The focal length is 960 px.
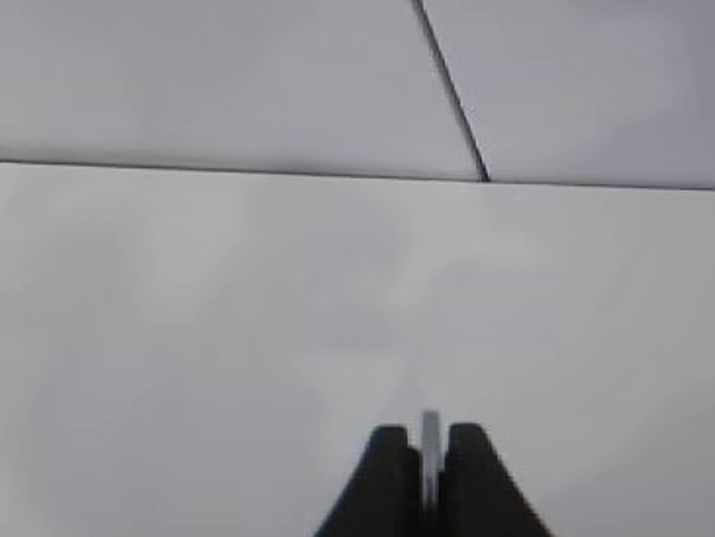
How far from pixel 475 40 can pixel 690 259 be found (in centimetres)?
10.7

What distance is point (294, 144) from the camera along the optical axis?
15.32 inches

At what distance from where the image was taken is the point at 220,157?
41.6 centimetres

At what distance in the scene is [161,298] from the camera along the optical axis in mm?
395

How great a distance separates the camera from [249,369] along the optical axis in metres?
0.364

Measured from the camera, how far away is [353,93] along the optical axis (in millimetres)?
345

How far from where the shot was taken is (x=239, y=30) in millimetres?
331

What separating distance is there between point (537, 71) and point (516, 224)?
69 millimetres

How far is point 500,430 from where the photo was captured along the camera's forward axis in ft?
1.040

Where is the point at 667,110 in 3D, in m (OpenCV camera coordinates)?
(0.100, -0.051, 0.306)

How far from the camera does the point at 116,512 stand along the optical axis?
1.152ft

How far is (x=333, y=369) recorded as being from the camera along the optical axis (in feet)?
1.154

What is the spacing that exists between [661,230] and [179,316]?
0.189m

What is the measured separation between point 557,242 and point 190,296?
0.147 m

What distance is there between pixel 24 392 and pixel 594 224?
0.232 meters

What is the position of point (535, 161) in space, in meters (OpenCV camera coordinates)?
(0.066, -0.040, 0.354)

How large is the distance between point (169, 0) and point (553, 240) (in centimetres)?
15.6

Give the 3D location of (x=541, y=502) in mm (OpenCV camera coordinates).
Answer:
(58, 74, 300)
